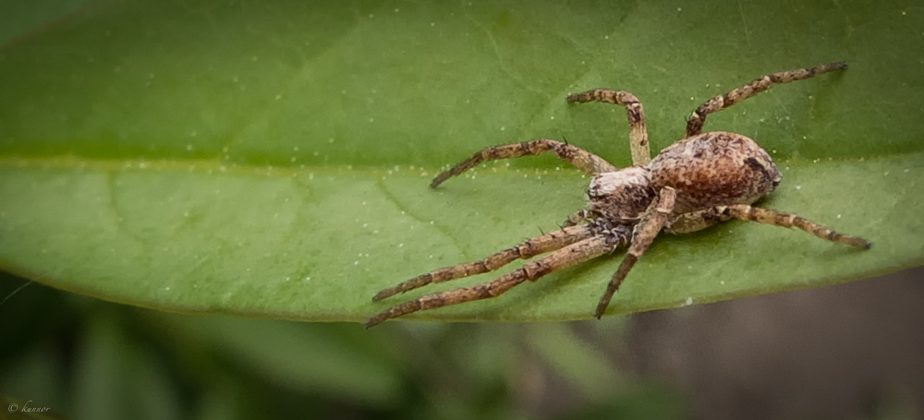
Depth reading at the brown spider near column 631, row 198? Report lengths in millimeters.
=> 32 mm.
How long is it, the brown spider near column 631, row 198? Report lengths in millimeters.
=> 22 mm.
